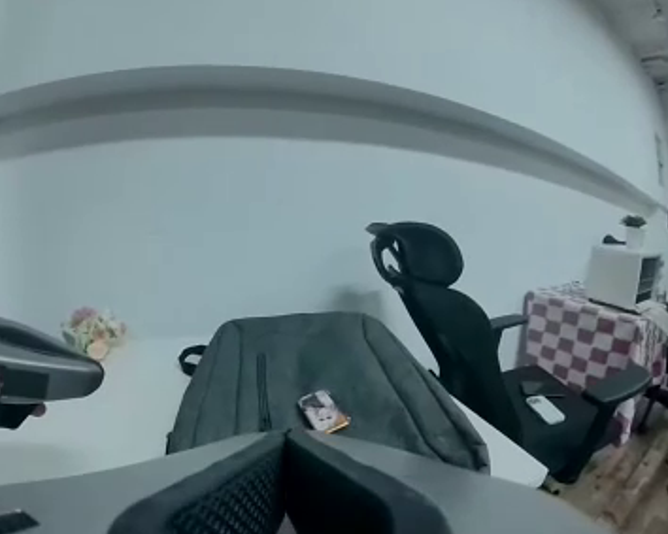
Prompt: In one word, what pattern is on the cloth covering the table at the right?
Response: Checkered

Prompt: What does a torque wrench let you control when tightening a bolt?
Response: It lets you control how much turning force is applied to the bolt.

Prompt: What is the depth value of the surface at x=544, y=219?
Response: Around 142.7cm.

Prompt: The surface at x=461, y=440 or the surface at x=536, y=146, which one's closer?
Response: That's the surface at x=461, y=440.

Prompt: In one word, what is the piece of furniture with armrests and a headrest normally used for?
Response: Sitting

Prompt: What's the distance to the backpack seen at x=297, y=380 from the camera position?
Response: Roughly 38.9cm.

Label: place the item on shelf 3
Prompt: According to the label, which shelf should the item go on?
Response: Shelf 3

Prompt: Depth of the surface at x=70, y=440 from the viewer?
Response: Approximately 24.4cm.

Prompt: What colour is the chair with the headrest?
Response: Black

